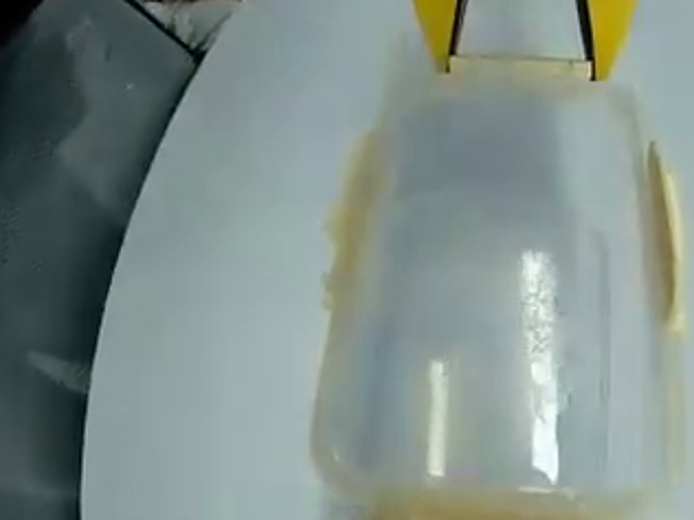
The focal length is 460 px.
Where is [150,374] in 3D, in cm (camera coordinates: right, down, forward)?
(-12.8, 6.6, 27.0)

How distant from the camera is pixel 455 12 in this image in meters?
0.18

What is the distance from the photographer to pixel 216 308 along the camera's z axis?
0.929ft

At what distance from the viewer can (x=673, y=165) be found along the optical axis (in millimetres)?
288

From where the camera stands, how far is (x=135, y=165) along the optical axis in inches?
14.53

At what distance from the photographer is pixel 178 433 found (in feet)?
0.81

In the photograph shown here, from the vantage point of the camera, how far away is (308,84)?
1.227 ft

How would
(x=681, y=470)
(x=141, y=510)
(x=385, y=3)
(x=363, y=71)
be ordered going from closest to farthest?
(x=681, y=470)
(x=141, y=510)
(x=363, y=71)
(x=385, y=3)

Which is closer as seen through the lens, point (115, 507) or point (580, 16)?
point (580, 16)

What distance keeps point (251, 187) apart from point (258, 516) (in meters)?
0.21

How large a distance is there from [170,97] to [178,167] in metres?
0.11

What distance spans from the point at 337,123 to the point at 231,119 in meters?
0.09

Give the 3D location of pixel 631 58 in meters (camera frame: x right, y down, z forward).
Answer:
(0.258, -0.208, 0.358)

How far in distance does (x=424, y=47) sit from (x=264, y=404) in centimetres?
32.0

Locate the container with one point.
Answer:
(504,295)

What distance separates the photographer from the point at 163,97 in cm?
40.4

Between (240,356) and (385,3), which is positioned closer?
(240,356)

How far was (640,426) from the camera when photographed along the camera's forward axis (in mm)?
203
